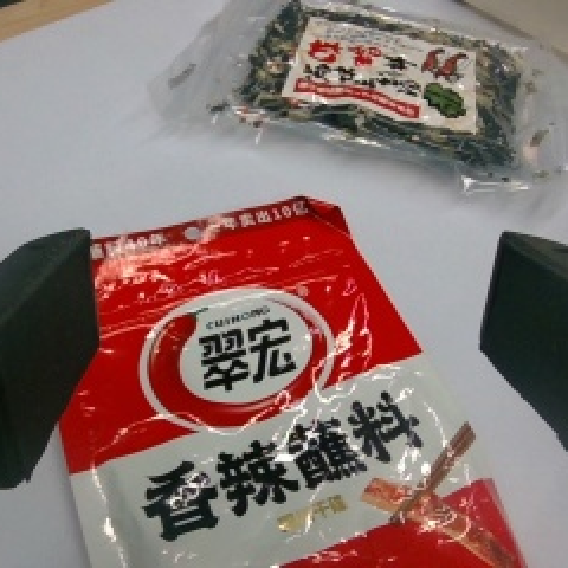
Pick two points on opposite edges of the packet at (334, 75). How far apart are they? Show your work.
Actual size ≈ 24.7 cm
Edge pixels: (195, 41), (565, 132)
Size in pixels = √((565 - 195)² + (132 - 41)²) = 381 px
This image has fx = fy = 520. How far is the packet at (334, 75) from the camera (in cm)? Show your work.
Distance = focal length · actual size / size in pixels = 520 · 24.7 / 381 = 33.7 cm
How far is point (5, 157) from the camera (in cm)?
28.7
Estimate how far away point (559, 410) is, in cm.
7.4
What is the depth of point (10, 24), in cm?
37.4
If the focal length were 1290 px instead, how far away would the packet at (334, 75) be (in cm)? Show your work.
Distance = focal length · actual size / size in pixels = 1290 · 24.7 / 381 = 83.6 cm
